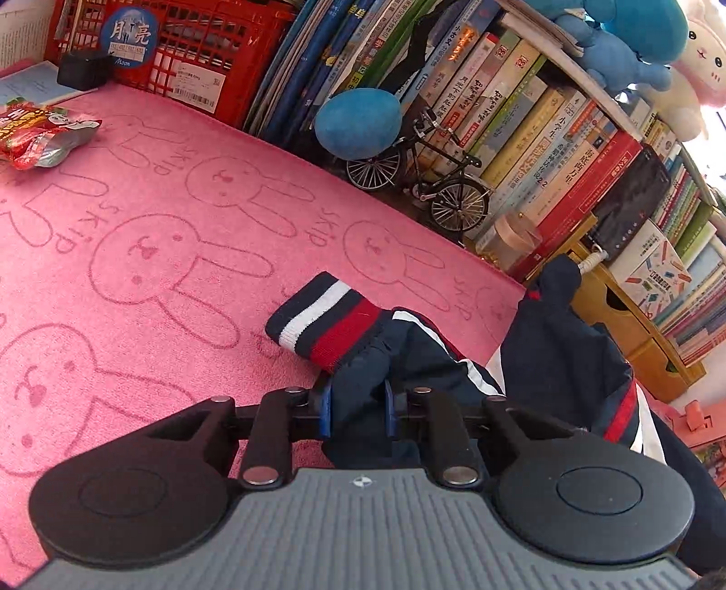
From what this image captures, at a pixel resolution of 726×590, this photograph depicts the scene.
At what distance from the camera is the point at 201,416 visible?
7.9cm

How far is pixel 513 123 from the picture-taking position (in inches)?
12.03

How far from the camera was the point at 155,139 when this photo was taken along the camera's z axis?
22.6cm

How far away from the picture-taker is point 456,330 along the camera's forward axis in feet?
0.85

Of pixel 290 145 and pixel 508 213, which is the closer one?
pixel 290 145

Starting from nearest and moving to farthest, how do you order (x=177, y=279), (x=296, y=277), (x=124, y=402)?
(x=124, y=402) < (x=177, y=279) < (x=296, y=277)

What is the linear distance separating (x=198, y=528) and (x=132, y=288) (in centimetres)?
14.6

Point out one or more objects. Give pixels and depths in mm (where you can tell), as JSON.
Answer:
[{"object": "red crate", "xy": [182, 50], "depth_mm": 235}, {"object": "model bicycle", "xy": [422, 182], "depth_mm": 341}, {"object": "snack bag", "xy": [41, 134]}, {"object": "pink rabbit-print cloth", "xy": [159, 254], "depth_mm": 168}, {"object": "blue plush", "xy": [359, 123], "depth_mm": 260}]

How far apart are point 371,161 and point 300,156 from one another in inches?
2.76

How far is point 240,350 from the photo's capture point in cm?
16.1

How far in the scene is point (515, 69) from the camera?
0.850 ft

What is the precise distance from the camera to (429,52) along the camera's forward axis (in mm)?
257

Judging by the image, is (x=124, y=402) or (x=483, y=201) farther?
(x=483, y=201)

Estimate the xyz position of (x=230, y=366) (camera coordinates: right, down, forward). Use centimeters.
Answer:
(-6.3, 3.5, 15.2)

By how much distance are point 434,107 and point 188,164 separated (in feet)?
0.77

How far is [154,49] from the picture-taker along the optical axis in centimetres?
23.3

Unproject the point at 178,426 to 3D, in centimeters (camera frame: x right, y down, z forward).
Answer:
(-4.7, 3.4, 7.3)

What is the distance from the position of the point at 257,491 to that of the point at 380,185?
1.047 ft
